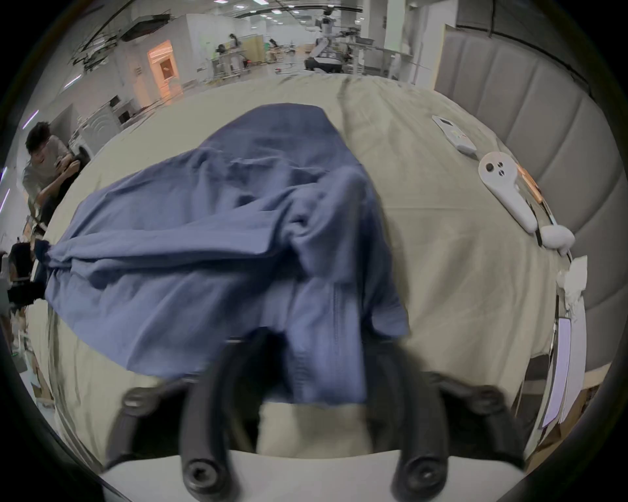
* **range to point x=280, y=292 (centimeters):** 11.8
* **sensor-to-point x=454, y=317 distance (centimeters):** 10.8
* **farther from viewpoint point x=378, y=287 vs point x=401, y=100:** point x=401, y=100
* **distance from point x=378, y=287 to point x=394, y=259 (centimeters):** 3.0
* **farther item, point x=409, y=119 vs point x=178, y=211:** point x=409, y=119
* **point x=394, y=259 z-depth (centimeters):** 13.2
